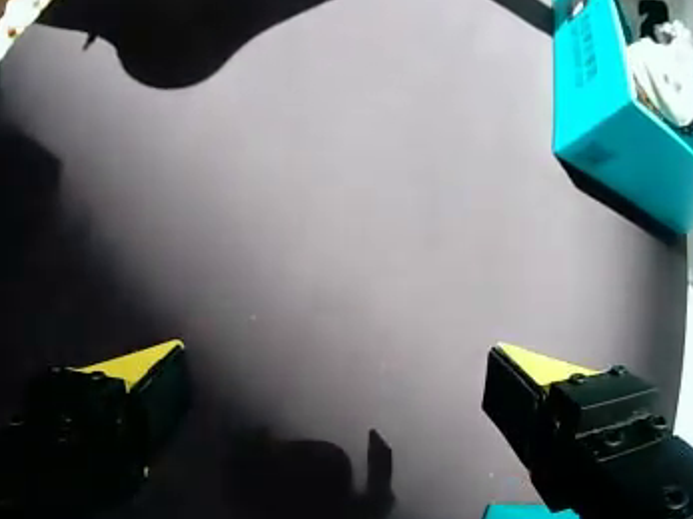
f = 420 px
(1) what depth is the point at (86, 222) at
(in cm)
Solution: 30.9
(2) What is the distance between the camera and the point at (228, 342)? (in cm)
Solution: 32.6
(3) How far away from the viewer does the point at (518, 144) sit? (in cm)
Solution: 46.0
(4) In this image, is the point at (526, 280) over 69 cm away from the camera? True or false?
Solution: false
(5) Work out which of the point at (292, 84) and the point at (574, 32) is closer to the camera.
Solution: point at (292, 84)
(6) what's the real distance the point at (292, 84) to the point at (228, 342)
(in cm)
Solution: 25.4
